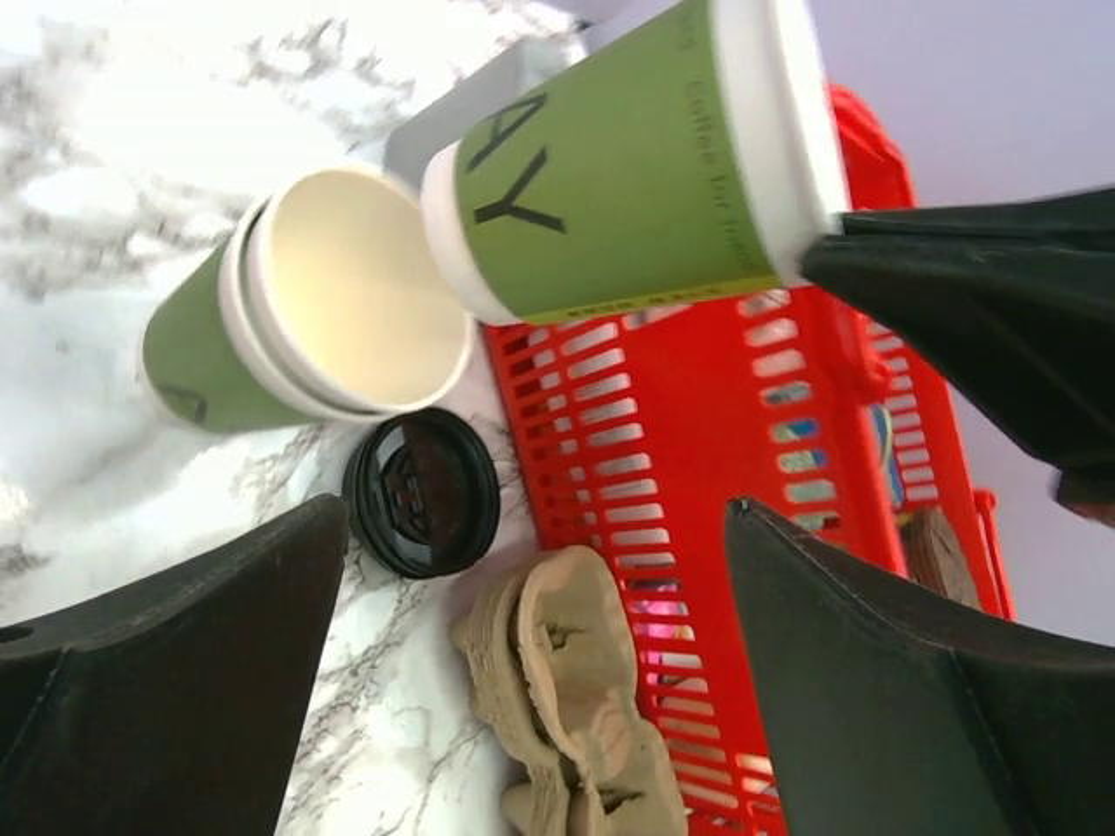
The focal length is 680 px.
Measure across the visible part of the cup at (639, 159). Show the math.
Actual size: about 11.4 cm
Opposite edges: (423, 195), (834, 127)
Apparent size = sqrt((834 - 423)^2 + (195 - 127)^2) = 417 px
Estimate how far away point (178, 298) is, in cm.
25.3
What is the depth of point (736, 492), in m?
0.358
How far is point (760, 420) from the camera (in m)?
0.340
